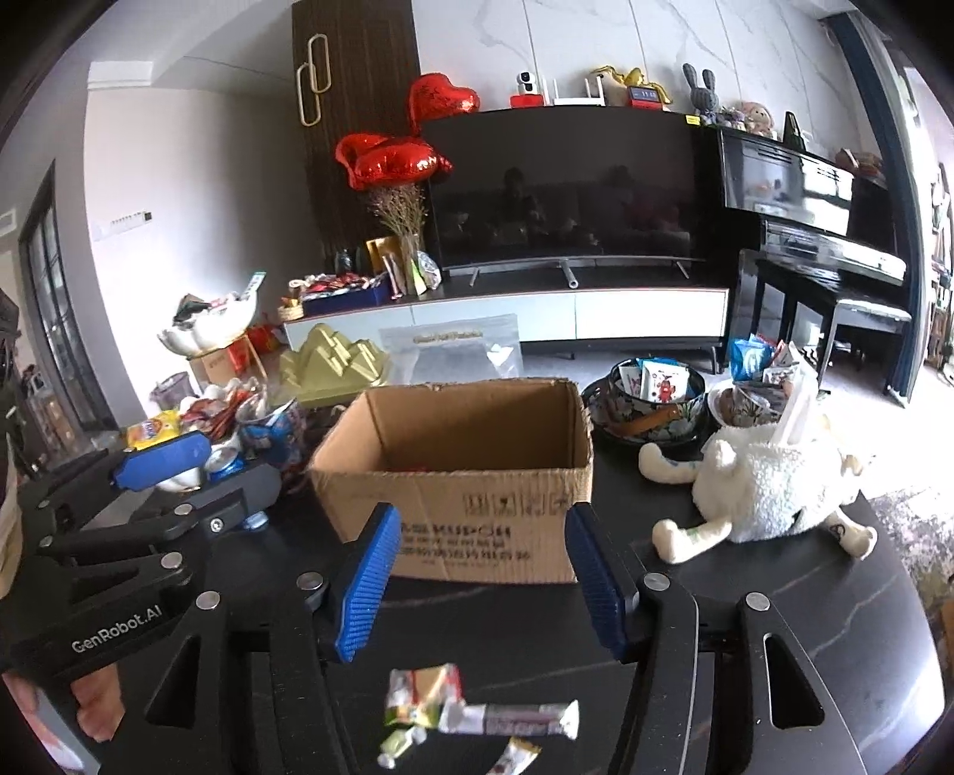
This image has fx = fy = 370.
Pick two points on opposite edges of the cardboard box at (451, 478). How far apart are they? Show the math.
Actual span ≈ 20.2 cm
Opposite edges: (451, 384), (451, 580)
Span in pixels = 580 - 384 = 196 px
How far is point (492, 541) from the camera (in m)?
0.29
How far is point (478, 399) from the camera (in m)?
0.39
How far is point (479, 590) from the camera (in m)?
0.34
